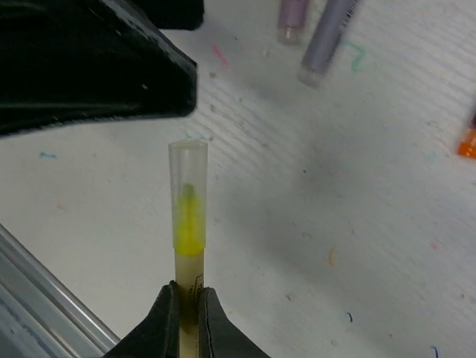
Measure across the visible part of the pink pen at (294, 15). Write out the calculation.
Real size ≈ 1.1 cm
Endpoints: (279, 13), (306, 17)
Apparent size = √((306 − 279)² + (17 − 13)²) = 27 px
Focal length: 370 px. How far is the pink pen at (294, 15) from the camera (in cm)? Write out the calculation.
Depth = focal length × real size ÷ apparent size = 370 × 1.1 ÷ 27 = 15.1 cm
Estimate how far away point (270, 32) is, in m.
0.170
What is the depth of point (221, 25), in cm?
17.9
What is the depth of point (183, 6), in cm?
12.2
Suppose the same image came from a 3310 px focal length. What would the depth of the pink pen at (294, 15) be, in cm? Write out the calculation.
Depth = focal length × real size ÷ apparent size = 3310 × 1.1 ÷ 27 = 134.9 cm
